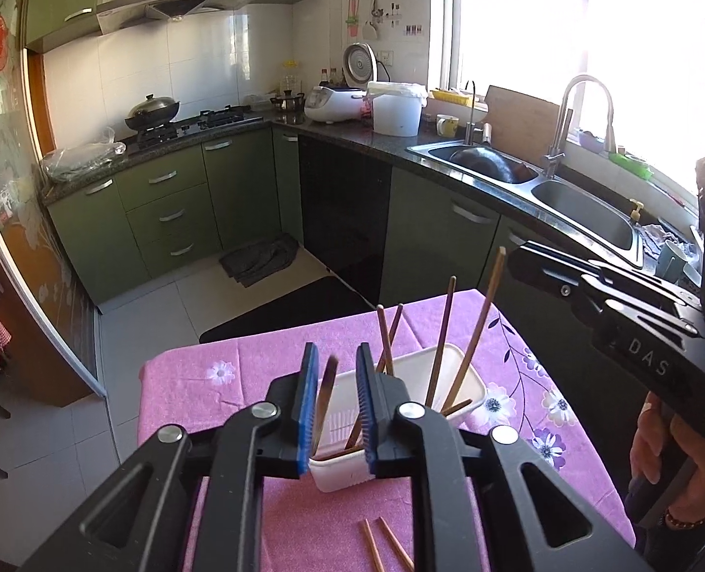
- more distant: the surface at (x=557, y=260) or the surface at (x=322, y=213): the surface at (x=322, y=213)
- distance from camera to the surface at (x=314, y=111): 121.1 centimeters
- further back: the surface at (x=237, y=398) or the surface at (x=492, y=129): the surface at (x=492, y=129)
- the surface at (x=314, y=111) ↔ the surface at (x=237, y=398) distance: 127.4 centimeters
